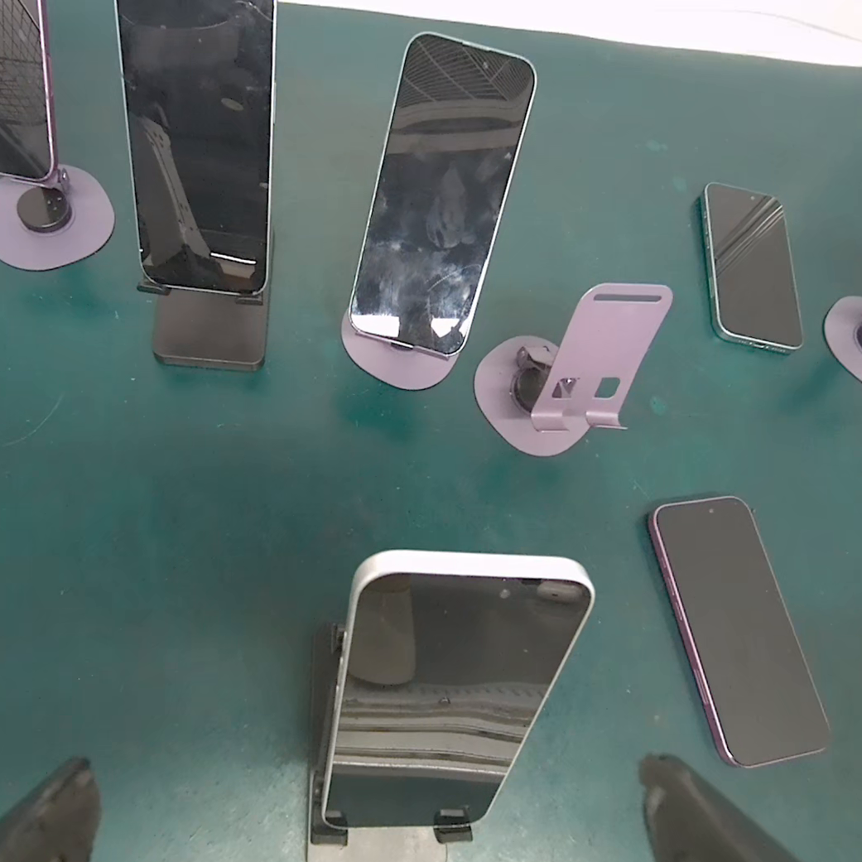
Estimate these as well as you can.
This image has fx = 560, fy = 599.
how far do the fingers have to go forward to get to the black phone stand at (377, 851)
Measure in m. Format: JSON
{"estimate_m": 0.108}
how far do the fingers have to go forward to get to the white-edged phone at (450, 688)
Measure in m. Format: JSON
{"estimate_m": 0.073}
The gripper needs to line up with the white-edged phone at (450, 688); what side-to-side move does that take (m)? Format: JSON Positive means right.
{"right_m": 0.029}
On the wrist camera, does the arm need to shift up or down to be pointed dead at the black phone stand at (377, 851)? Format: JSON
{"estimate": "down"}
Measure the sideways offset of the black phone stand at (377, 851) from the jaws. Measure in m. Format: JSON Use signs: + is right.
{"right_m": 0.007}
